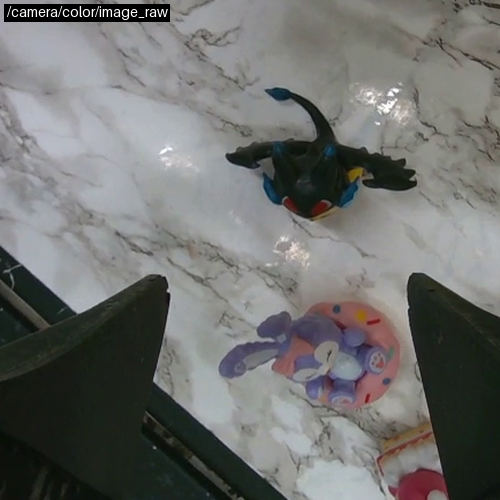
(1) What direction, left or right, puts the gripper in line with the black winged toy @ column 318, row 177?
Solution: Right.
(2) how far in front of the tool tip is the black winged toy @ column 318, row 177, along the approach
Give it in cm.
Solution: 6.6 cm.
